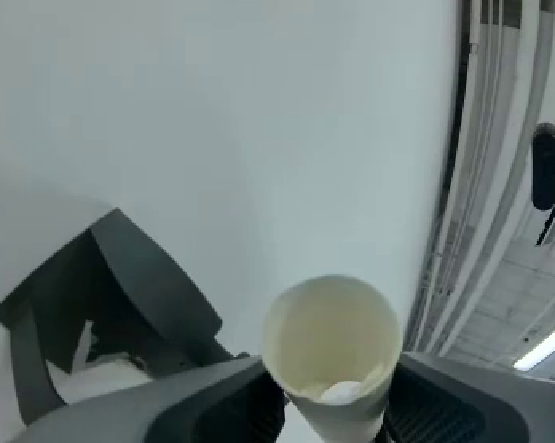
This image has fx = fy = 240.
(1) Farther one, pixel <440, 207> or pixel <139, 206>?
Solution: pixel <440, 207>
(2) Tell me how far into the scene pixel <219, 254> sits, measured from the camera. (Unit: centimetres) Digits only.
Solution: 22.7
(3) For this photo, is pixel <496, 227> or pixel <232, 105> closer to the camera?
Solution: pixel <232, 105>
